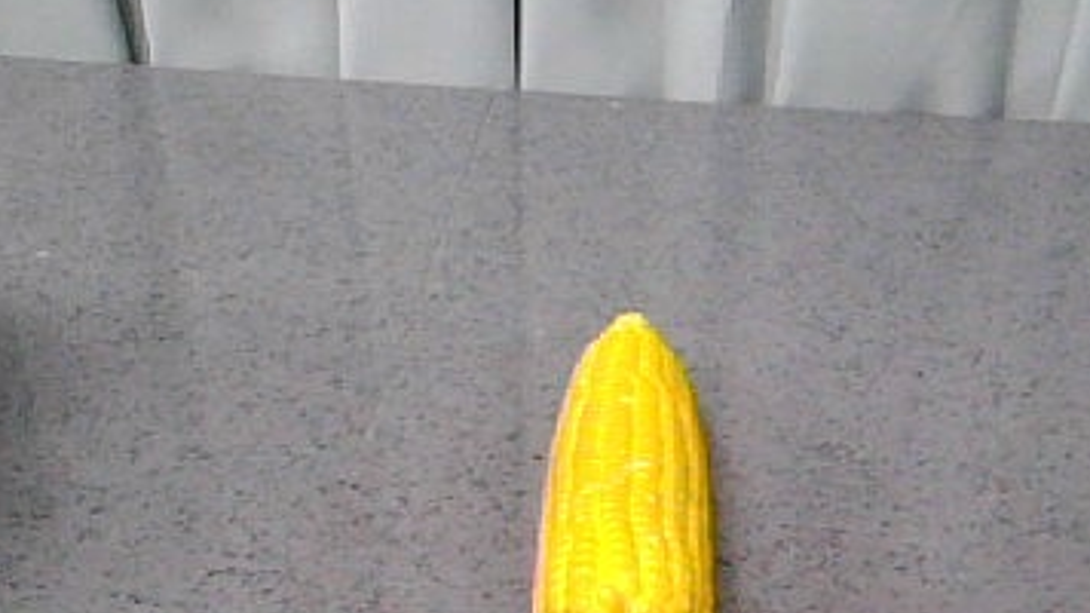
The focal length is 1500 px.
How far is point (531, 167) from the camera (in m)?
0.694
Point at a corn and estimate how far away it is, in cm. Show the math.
Pixel: (623, 580)
Edge pixels: (543, 517), (711, 517)
Span in pixels = 711 - 543 = 168 px
Real span ~ 4.7 cm
Depth = focal length * real span / span in pixels = 1500 * 4.7 / 168 = 42.0 cm
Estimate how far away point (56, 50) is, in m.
0.772
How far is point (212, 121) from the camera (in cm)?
72.0
